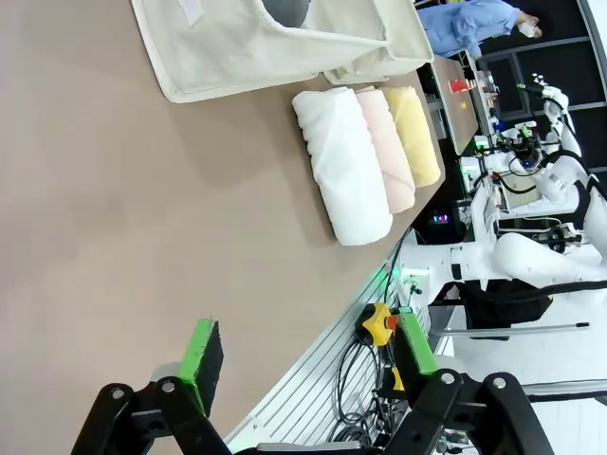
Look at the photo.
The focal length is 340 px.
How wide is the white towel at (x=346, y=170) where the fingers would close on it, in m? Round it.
About 0.08 metres
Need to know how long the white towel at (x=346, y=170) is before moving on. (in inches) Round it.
About 8 inches
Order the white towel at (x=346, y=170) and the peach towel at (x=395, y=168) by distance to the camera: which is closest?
The white towel
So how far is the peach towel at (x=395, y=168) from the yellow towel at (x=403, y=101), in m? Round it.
About 0.19 metres
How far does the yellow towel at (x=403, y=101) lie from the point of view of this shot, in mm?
About 636 millimetres
